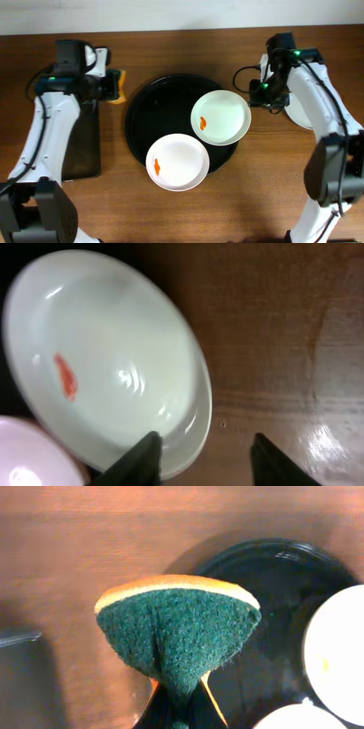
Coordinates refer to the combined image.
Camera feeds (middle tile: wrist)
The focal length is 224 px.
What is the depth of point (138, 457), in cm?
6.9
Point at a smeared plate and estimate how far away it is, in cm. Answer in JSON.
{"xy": [104, 362], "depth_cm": 19.6}
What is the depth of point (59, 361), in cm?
20.1
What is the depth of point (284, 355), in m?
0.180
